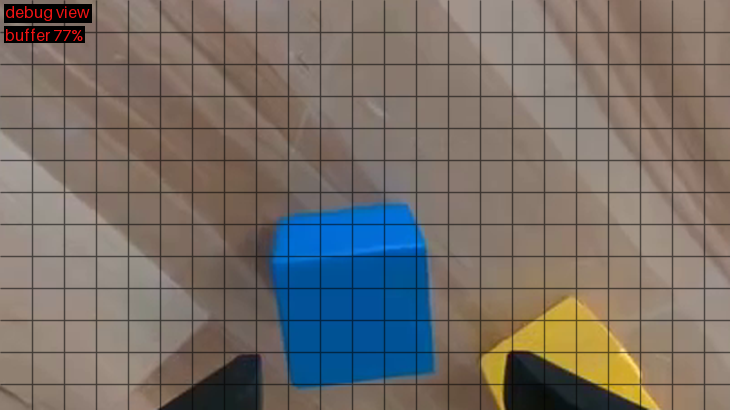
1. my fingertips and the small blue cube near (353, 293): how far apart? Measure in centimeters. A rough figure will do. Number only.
2
